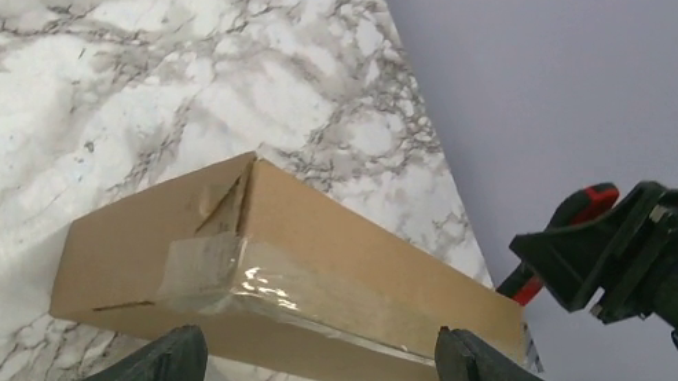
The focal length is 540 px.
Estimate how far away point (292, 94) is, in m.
0.517
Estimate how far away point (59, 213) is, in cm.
33.7
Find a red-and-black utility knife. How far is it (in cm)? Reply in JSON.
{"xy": [590, 202], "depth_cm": 38.8}
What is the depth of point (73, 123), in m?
0.353
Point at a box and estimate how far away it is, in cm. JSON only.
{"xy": [296, 286], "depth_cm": 23.0}
